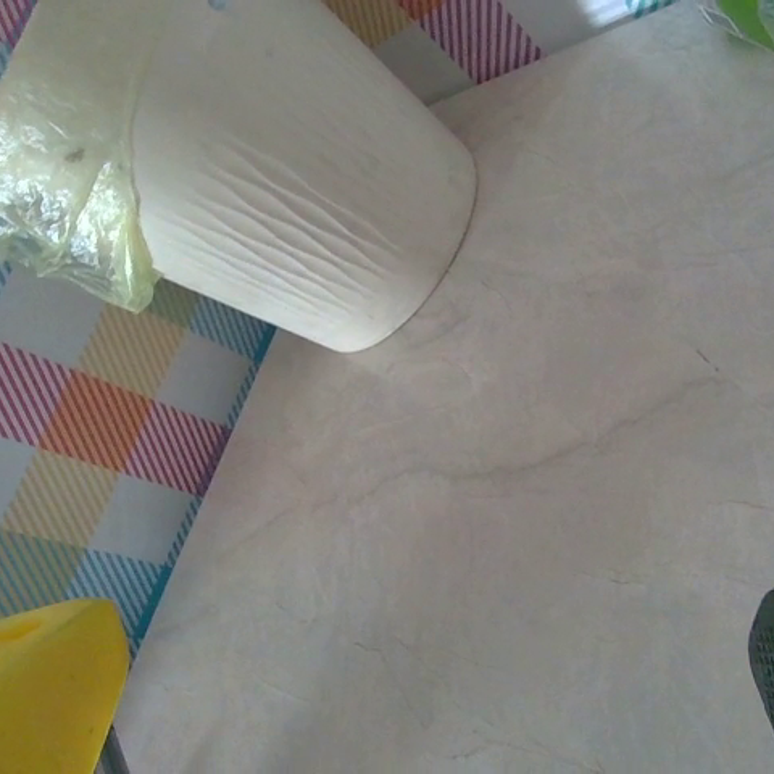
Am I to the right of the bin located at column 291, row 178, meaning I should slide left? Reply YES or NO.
YES

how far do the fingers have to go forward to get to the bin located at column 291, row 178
14.2 inches

